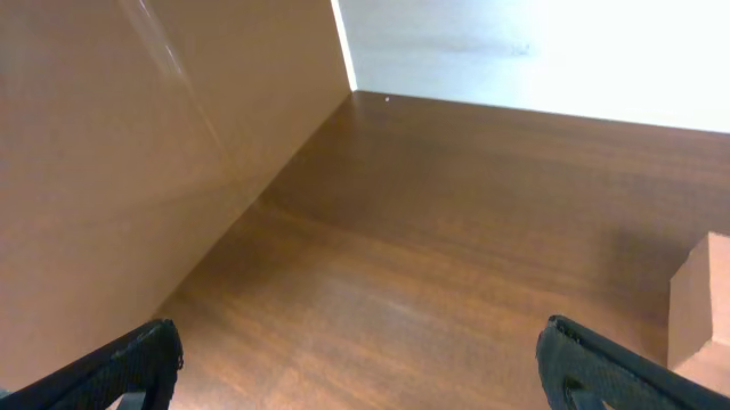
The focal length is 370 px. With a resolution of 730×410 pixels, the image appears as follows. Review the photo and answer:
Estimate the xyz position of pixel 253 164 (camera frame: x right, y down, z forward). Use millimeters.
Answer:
(-213, -78, 702)

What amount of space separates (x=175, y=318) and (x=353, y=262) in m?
0.29

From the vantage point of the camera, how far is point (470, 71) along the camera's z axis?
780 mm

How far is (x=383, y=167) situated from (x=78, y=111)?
0.48 m

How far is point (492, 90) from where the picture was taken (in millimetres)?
789

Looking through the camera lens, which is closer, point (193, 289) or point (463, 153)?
point (193, 289)

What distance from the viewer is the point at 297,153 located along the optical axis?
0.81 meters

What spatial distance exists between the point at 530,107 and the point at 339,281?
0.55 m

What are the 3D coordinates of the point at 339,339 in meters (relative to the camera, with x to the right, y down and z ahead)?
(-0.036, 0.182, 0.500)

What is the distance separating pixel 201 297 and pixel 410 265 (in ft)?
1.09

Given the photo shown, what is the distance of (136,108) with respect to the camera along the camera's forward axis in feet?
1.60

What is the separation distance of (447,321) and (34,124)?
537 millimetres

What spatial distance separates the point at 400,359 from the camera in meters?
0.47

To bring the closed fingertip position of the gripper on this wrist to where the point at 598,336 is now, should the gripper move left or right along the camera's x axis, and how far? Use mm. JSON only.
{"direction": "right", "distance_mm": 50}

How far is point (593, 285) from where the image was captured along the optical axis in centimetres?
49.4

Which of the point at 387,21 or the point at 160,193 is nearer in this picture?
the point at 160,193

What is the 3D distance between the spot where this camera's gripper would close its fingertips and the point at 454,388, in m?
0.40

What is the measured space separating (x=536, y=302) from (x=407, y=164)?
34.6cm

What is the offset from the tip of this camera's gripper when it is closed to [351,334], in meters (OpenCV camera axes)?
(-0.019, 0.141, 0.407)

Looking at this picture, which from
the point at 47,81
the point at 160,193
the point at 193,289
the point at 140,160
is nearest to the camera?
the point at 47,81

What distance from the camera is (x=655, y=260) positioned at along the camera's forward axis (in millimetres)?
503

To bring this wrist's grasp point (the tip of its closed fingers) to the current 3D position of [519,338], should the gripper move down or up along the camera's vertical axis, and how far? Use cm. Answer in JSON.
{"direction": "down", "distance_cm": 13.4}

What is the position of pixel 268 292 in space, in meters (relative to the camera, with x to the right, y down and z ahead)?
(-0.151, 0.134, 0.571)

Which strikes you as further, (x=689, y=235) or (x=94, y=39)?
(x=689, y=235)

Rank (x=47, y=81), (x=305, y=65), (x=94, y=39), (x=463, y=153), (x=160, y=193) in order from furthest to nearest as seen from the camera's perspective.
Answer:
(x=305, y=65) > (x=463, y=153) > (x=160, y=193) > (x=94, y=39) > (x=47, y=81)

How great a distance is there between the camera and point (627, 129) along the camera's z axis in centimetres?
69.0

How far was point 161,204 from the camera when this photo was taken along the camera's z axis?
0.55 metres
